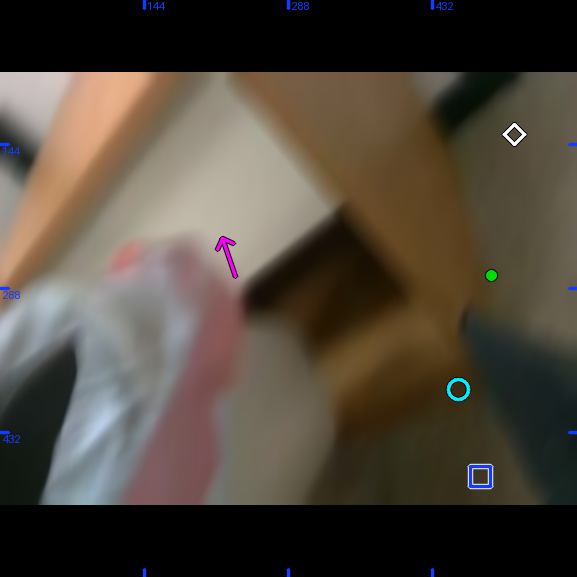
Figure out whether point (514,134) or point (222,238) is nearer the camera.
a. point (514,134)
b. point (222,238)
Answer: b
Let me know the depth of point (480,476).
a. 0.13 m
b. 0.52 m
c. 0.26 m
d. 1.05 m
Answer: b
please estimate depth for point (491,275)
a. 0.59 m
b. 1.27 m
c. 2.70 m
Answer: a
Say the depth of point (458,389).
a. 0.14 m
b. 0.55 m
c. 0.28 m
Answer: b
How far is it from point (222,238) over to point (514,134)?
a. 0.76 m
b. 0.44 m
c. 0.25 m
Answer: b
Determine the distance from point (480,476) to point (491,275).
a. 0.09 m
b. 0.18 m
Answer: b
